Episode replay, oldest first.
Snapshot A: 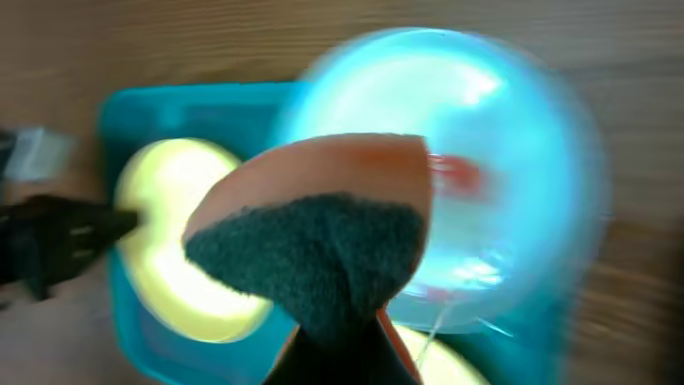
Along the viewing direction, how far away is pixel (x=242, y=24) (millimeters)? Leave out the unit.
282
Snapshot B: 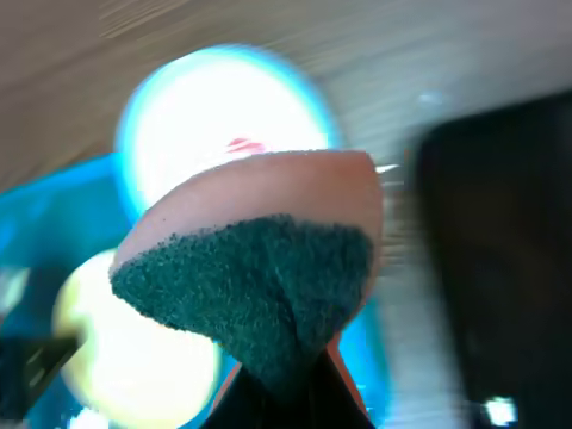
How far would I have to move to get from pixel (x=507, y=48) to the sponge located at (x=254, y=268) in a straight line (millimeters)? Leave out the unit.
303
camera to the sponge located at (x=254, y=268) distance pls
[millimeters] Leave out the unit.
69
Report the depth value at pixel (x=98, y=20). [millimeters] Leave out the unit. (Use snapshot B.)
378
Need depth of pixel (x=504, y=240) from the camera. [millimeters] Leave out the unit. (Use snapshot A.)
212
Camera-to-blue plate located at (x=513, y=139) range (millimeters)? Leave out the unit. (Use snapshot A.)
198
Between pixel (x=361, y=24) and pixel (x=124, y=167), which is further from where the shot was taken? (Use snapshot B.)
pixel (x=124, y=167)
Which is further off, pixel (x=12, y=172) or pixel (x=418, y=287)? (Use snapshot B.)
pixel (x=12, y=172)
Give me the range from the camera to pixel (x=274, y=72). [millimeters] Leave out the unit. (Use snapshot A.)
275
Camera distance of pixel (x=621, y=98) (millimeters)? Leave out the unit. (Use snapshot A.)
188
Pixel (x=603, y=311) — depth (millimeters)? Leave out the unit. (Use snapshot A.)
206
